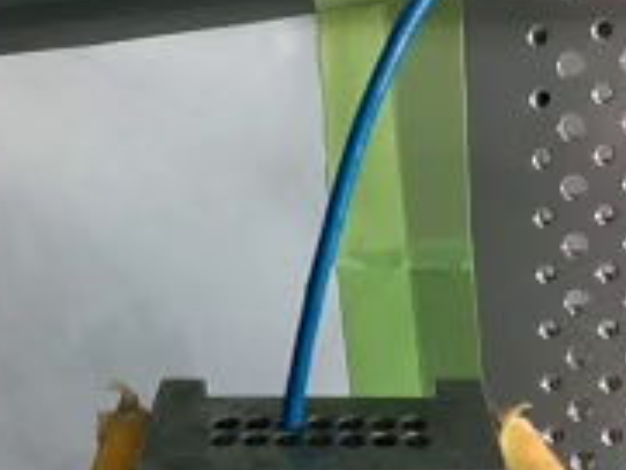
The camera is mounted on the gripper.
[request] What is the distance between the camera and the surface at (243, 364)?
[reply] about 40.4 cm
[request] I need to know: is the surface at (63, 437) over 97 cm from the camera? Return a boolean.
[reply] false
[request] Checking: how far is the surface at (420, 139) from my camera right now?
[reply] about 36.5 cm
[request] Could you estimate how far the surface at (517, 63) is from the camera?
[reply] about 35.1 cm
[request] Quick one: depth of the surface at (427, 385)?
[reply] about 38.5 cm
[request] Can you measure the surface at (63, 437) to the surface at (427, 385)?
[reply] about 16.2 cm
